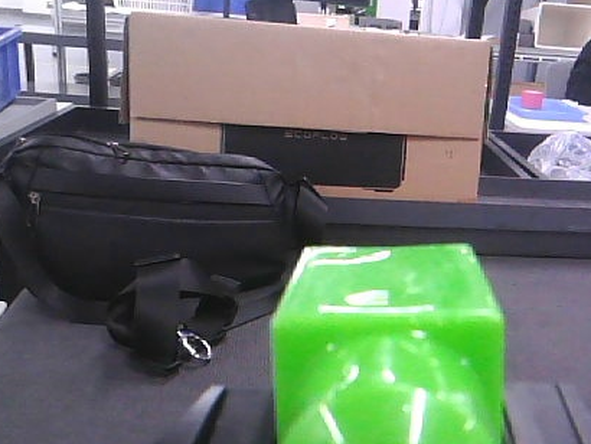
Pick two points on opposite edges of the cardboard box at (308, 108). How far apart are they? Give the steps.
Real size ≈ 44.7 cm
Endpoints: (130, 94), (483, 123)
Apparent size = √((483 − 130)² + (123 − 94)²) = 354 px
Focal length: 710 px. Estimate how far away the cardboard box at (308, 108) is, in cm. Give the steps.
Depth = focal length × real size / apparent size = 710 × 44.7 / 354 = 89.7 cm
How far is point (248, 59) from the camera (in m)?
0.877
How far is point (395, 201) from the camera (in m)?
0.933
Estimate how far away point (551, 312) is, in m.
0.831
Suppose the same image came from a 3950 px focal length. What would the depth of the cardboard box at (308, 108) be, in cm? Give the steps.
Depth = focal length × real size / apparent size = 3950 × 44.7 / 354 = 498.8 cm
